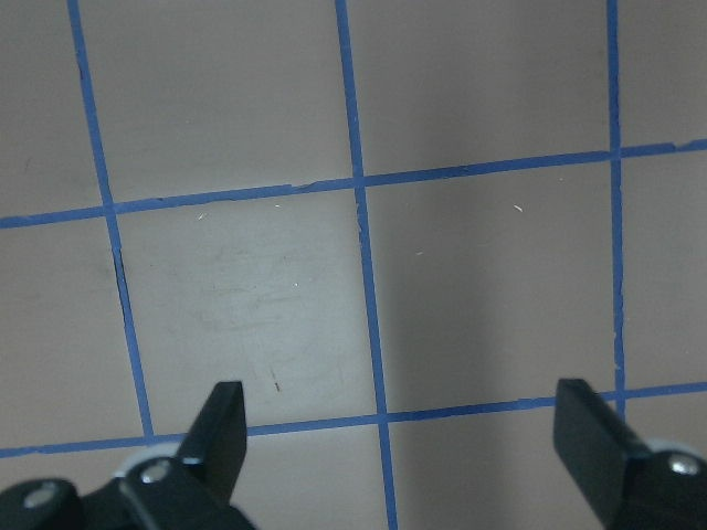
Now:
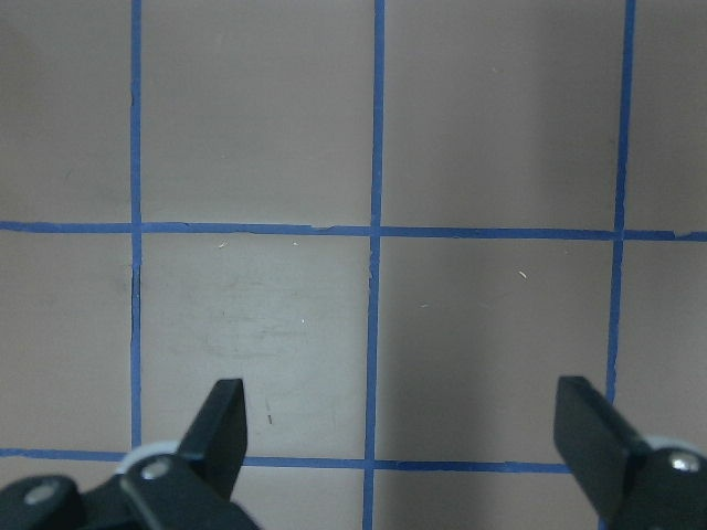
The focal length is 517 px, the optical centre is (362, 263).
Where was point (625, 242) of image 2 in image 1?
[623, 160]
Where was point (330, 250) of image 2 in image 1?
[315, 207]
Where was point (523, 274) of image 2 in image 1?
[518, 208]
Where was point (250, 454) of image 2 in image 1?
[260, 424]
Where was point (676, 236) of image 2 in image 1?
[676, 148]
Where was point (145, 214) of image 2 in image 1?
[116, 195]
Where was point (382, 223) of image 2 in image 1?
[365, 173]
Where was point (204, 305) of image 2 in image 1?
[193, 281]
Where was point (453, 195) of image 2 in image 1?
[436, 133]
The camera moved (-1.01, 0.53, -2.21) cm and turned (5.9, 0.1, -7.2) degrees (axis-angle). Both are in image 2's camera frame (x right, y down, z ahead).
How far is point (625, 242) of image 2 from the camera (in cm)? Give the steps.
In image 1: (623, 160)
Lens distortion: small
With the camera's turn undone = (623, 160) rotated by (-5.9, -0.1, 7.2) degrees = (626, 247)
Parallax in y = 247 - 242 = 5 px, too small to triangulate
Depth by eye ≈ 50.4 cm
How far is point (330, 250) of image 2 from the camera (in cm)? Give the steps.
In image 1: (315, 207)
Lens distortion: small
With the camera's turn undone = (315, 207) rotated by (-5.9, -0.1, 7.2) degrees = (318, 255)
Parallax in x = 318 - 330 = -12 px
Pixels from centre = 318 - 362 = -44 px
Depth = (focal length × move right - pixels from centre × move ahead) / parallax = (517 × (-1.01) - (-44) × (-2.21)) / (-12) = (-522.17 - 97.24) / (-12) = -619.41 / (-12) = 51.6 cm
